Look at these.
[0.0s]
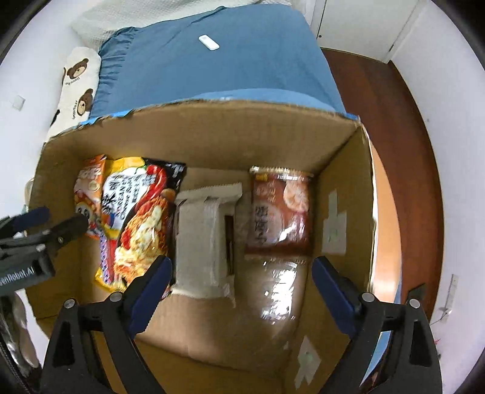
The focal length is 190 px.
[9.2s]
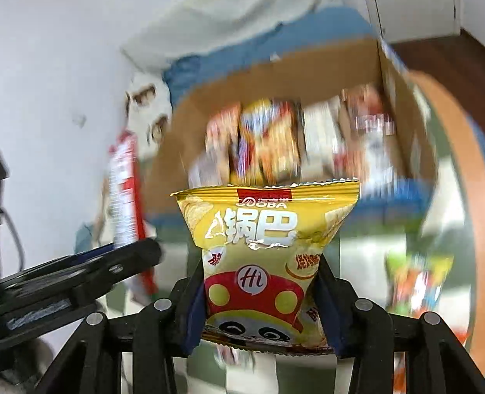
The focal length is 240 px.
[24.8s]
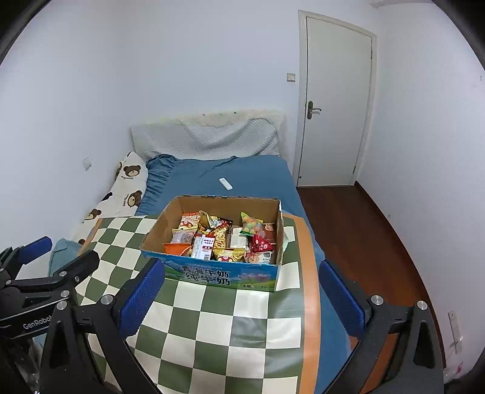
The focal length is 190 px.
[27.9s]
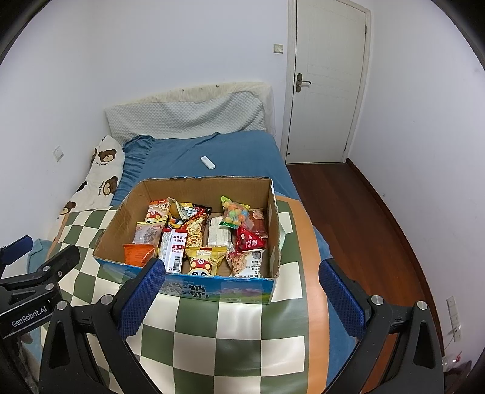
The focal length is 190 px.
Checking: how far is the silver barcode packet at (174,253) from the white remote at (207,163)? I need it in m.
0.975
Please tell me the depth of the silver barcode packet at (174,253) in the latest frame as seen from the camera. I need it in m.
0.350
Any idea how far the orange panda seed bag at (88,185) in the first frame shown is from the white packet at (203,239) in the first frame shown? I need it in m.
0.167
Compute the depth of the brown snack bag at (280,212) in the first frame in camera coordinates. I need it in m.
0.171
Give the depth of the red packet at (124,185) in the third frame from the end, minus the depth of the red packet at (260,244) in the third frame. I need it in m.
-0.340
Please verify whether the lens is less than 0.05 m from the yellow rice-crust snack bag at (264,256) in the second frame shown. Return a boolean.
False
